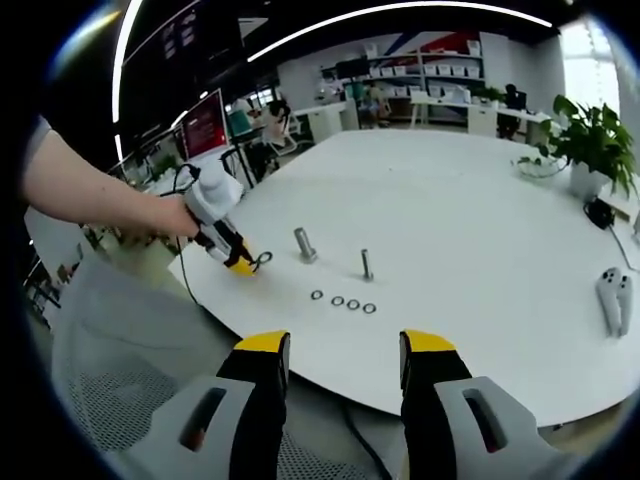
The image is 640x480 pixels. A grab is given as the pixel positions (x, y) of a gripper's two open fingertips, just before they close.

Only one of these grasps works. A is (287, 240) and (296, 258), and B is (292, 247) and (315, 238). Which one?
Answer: B

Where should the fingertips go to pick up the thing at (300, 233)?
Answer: [[290, 250], [318, 237]]

